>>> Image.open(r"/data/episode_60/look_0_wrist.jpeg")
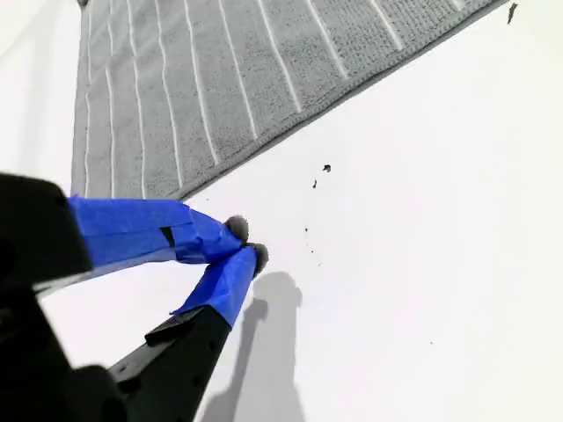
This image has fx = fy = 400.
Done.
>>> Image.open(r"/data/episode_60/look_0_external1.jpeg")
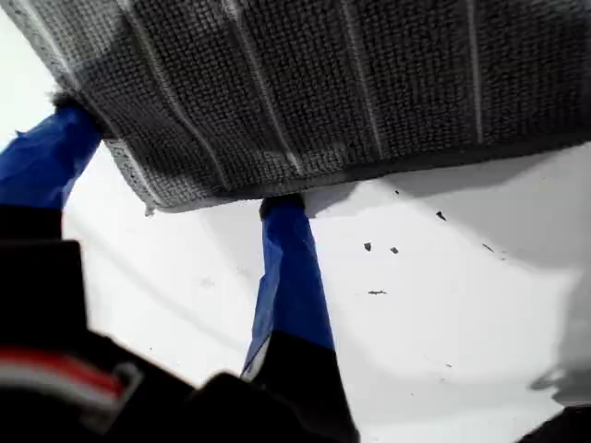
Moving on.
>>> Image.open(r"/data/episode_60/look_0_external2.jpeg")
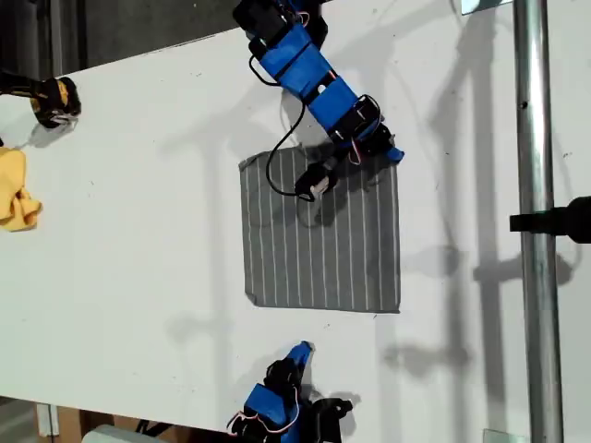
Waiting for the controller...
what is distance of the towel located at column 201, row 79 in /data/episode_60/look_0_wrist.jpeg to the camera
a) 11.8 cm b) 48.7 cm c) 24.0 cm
c
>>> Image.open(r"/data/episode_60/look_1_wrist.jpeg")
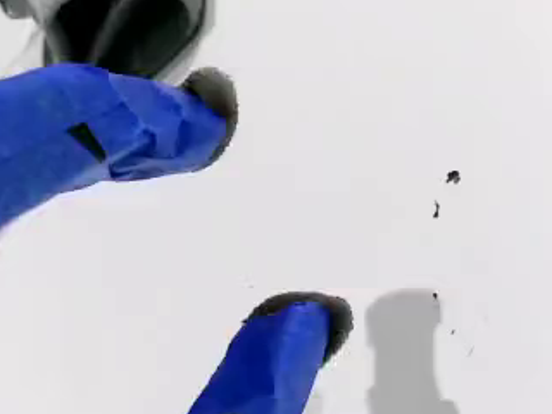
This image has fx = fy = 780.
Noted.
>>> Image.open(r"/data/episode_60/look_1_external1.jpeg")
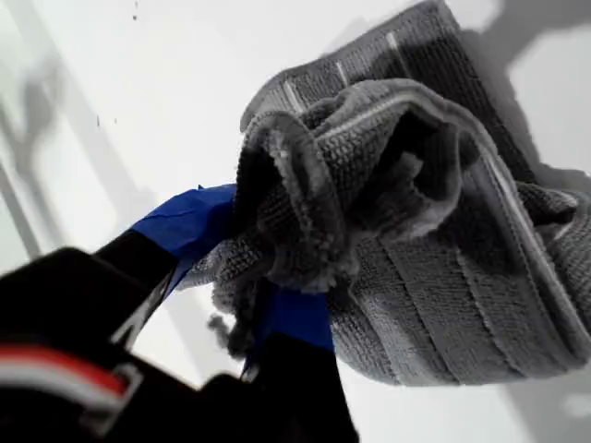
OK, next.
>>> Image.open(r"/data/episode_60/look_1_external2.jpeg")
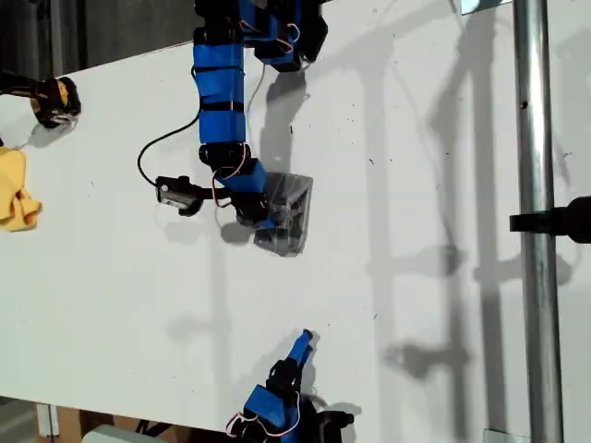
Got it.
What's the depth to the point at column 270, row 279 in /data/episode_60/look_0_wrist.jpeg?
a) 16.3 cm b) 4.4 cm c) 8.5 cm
a
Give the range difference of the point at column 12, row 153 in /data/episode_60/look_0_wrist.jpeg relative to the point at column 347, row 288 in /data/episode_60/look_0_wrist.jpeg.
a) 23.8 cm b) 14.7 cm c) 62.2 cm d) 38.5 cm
a
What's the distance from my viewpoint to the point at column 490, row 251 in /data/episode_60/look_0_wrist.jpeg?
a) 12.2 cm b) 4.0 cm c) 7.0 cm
a
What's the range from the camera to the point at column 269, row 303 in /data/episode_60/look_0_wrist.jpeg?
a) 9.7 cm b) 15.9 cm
b
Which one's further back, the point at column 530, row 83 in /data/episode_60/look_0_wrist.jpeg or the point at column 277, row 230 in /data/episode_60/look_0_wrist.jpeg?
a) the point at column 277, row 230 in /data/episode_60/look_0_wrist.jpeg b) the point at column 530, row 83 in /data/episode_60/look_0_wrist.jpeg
a
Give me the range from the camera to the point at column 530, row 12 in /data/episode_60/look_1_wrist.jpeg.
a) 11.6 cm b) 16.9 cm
b
